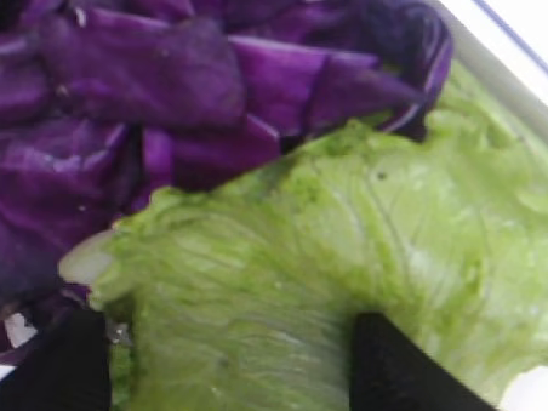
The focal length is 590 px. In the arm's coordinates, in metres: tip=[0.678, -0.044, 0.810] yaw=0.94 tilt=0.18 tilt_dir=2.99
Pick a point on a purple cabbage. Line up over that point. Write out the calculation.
Purple cabbage: at (43, 73)
Spot straight below the gripper: (229, 316)
Offset right in the picture ≈ -0.035 m
Offset up in the picture ≈ 0.048 m
Picture right, in the arm's axes = (cos(yaw), sin(yaw)) = (cos(0.94), sin(0.94)) = (0.590, 0.808)
Picture up, in the arm's axes = (-sin(yaw), cos(yaw)) = (-0.808, 0.590)
Move = offset right × picture right + offset up × picture up = -0.035 × (0.590, 0.808) + 0.048 × (-0.808, 0.590) = (-0.059, 0.000) m
Goal = tip + move = (0.678, -0.044) + (-0.059, 0.000) = (0.619, -0.044) m
Length of the move = √((-0.059)² + 0.000²) = 0.059 m
Lined up already (within 0.02 m)? 0.059 ≥ 0.02, so no
